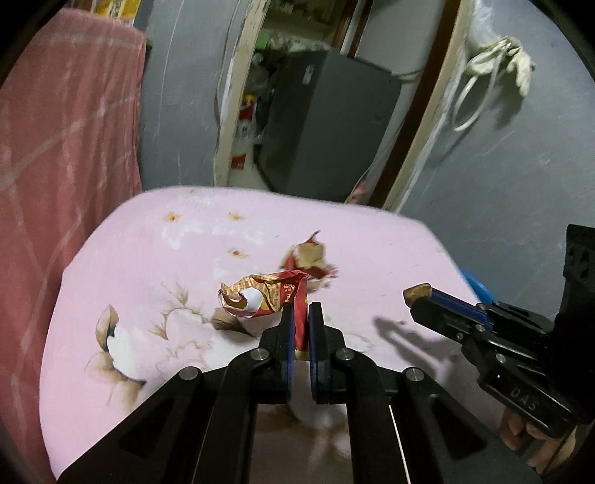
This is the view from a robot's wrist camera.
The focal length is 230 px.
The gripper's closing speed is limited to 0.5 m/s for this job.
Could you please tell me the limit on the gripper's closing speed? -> 0.5 m/s
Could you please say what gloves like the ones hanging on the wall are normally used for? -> They are normally worn to protect the hands during work.
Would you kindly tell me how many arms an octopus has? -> An octopus has eight arms.
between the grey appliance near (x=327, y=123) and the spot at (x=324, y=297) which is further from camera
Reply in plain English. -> Between the spot at (x=324, y=297) and the grey appliance near (x=327, y=123), the one that lies farther from the camera is the grey appliance near (x=327, y=123).
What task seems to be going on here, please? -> Picking up crumpled wrappers
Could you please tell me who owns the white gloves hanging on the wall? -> I'm sorry, but the photo can't show who owns them.
